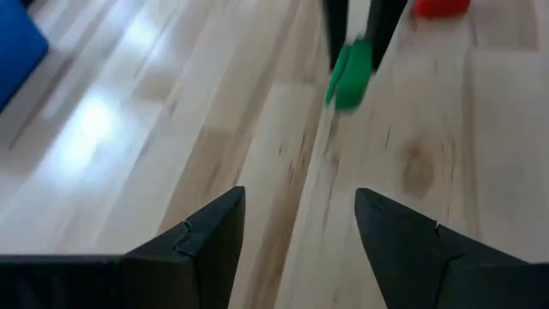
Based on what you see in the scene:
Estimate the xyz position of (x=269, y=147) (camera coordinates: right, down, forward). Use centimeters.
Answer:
(-0.4, -0.7, 19.4)

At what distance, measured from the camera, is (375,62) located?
0.137m

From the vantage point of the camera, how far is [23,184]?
226mm

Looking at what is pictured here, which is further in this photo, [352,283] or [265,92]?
[265,92]

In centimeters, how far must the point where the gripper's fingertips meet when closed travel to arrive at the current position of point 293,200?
6.5

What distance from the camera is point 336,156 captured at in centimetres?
18.1

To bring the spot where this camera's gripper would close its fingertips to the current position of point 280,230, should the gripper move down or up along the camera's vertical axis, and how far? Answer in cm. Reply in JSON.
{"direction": "down", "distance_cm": 2.5}

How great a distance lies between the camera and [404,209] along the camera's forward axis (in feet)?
0.277

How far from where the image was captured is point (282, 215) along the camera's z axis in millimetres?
171

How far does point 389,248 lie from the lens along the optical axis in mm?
81

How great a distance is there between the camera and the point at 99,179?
8.36 inches

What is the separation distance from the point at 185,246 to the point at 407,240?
0.055 meters

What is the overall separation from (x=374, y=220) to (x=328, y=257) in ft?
0.244

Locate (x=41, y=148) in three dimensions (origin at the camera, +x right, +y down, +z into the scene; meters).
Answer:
(-0.205, -0.007, 0.240)

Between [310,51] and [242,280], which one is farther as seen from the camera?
[310,51]

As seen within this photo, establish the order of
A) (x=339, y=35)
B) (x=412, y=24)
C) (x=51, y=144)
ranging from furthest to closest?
(x=51, y=144)
(x=412, y=24)
(x=339, y=35)

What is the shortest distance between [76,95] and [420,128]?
0.298 m

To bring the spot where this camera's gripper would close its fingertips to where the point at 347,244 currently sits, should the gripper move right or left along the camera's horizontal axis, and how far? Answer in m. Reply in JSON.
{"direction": "right", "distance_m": 0.030}

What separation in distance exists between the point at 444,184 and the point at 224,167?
138 mm

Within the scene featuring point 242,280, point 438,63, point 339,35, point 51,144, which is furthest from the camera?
point 51,144

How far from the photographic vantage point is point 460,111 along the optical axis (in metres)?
0.177

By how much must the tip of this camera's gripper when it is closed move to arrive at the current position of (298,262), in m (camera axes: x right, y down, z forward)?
(0.003, 0.040, 0.047)

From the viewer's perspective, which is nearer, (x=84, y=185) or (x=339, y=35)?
(x=339, y=35)

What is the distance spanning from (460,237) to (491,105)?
15.1 cm

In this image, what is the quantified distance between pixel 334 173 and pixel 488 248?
11.5cm

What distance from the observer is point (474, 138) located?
0.167m

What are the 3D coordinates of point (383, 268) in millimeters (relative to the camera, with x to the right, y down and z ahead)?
(33, 34, 85)
